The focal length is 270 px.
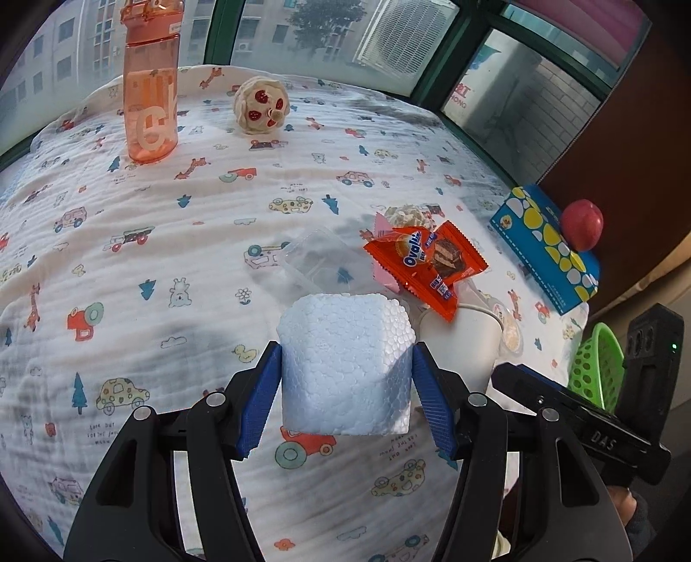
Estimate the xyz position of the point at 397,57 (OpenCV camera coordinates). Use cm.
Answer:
(14.0, -62.1, 54.3)

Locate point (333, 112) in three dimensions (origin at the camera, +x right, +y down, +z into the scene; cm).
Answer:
(-2.8, -33.7, 46.3)

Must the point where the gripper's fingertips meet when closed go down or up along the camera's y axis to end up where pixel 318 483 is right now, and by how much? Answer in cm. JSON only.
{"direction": "down", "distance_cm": 10.8}

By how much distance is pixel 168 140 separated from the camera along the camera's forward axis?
0.803ft

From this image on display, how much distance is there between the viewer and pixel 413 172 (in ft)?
1.366

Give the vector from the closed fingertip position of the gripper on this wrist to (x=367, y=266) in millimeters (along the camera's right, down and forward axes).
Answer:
(20, -48, 138)

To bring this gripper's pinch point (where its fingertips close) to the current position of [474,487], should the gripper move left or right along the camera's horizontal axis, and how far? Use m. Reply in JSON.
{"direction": "right", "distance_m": 0.029}

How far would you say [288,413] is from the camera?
0.330 feet

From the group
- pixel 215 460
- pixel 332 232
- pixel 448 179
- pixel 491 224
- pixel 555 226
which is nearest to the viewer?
pixel 215 460

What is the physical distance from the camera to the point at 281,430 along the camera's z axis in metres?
0.161

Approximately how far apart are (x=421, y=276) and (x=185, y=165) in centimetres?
29.6

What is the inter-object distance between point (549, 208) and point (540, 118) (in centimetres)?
88.2

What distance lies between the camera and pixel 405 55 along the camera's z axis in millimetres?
544

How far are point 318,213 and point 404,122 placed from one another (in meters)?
0.454

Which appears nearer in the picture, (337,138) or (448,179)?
(337,138)

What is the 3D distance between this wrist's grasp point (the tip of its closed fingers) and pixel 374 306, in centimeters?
2.9

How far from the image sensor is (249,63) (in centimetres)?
39.6

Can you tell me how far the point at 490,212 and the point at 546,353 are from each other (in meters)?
0.281

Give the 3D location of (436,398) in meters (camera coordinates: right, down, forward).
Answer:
(0.031, 0.042, 0.083)

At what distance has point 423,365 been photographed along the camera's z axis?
0.101 metres

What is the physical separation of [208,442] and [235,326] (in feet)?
0.479

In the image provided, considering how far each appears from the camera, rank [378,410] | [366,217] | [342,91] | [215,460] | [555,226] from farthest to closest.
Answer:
[342,91] → [555,226] → [366,217] → [378,410] → [215,460]

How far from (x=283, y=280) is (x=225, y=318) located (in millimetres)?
61

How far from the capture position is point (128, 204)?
0.206m

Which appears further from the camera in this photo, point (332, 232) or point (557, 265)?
point (557, 265)

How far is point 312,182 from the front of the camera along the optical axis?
0.313 m

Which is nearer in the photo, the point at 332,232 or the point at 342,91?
the point at 332,232
